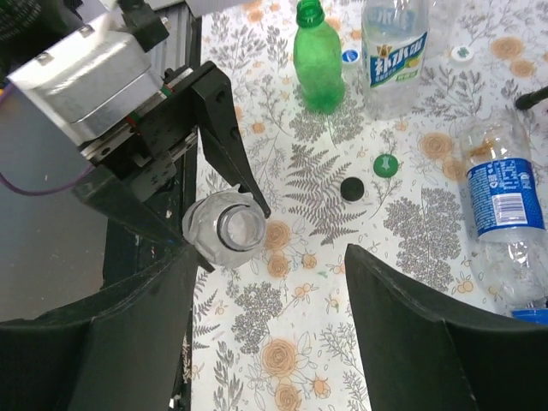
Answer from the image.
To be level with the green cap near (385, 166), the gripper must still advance 23.2 cm.
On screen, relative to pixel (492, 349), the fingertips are higher.
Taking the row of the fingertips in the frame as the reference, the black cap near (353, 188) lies above it.
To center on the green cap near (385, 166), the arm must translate right.
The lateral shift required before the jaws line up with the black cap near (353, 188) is 10.0 cm to the right.
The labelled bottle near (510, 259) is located 33.3 cm from the end effector's fingertips.
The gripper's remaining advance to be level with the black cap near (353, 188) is 21.2 cm.
